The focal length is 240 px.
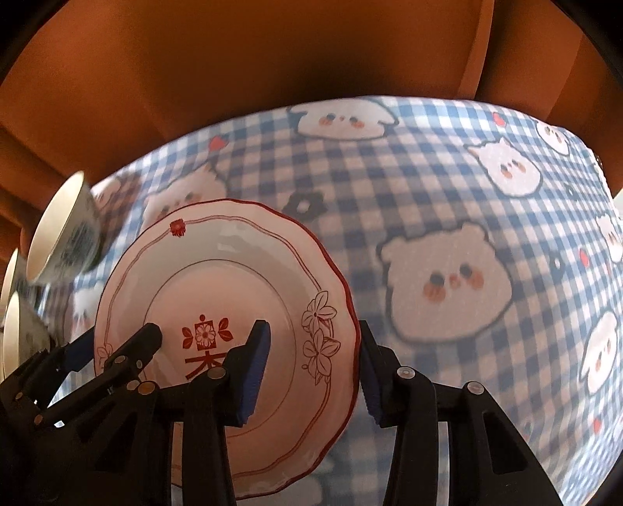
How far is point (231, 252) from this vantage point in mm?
136

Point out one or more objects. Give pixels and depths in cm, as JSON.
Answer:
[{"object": "plate", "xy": [266, 292], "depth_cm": 13.1}, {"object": "checked tablecloth", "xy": [447, 187], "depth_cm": 16.2}]

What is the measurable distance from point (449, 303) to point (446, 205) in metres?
0.075

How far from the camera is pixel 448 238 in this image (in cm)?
14.6

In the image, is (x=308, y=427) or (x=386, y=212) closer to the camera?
(x=308, y=427)

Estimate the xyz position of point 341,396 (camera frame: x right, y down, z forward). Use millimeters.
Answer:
(13, 53, 87)

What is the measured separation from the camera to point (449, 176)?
167 mm

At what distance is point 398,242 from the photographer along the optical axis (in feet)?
0.490

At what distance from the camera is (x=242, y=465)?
8.4cm

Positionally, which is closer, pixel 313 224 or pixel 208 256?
pixel 208 256

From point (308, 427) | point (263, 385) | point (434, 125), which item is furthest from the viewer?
point (434, 125)

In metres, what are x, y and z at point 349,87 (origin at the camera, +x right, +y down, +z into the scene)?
(0.043, -0.194, 0.204)

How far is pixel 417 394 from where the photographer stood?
62 millimetres

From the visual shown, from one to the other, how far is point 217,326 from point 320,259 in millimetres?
73

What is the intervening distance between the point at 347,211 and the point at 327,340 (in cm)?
9.6

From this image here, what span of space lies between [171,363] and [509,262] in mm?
245

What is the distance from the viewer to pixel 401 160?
0.177 m

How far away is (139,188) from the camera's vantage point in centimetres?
21.2
